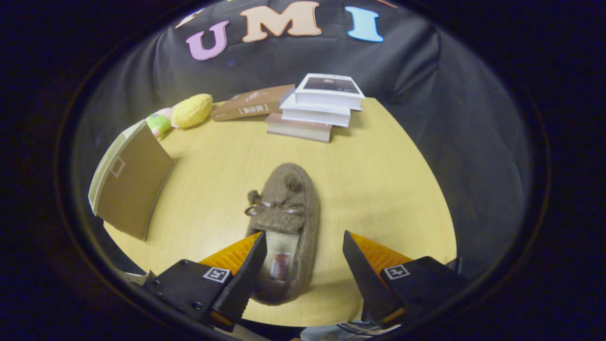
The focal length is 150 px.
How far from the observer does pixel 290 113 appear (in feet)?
1.13

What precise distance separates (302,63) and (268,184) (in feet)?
2.26

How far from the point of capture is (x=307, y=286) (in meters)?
0.16

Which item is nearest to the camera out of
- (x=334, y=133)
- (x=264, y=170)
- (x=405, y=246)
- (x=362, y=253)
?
(x=362, y=253)

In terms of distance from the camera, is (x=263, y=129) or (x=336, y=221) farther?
(x=263, y=129)

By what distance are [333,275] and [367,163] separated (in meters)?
0.25

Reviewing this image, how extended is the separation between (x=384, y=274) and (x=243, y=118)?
536mm

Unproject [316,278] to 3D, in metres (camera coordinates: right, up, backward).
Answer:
(0.014, -0.157, -0.166)

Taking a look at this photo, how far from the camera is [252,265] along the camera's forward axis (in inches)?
3.68

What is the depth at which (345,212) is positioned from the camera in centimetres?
23.3

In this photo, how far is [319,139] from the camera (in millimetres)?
353

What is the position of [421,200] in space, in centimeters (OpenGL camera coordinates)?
(22.3, -5.4, -23.9)

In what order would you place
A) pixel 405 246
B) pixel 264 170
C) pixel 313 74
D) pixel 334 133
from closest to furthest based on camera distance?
pixel 405 246 → pixel 264 170 → pixel 334 133 → pixel 313 74

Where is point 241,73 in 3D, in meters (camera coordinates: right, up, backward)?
(-0.328, 0.594, -0.562)

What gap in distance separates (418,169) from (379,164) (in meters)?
0.10

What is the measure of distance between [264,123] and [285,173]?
272mm

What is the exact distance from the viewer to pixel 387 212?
22.9 centimetres

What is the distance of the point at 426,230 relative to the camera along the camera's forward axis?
0.20 m

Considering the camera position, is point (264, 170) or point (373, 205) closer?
point (373, 205)

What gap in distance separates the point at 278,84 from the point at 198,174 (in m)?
0.63

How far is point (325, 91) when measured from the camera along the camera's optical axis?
324 mm

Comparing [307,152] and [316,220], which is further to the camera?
[307,152]

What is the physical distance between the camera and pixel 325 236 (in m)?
0.21
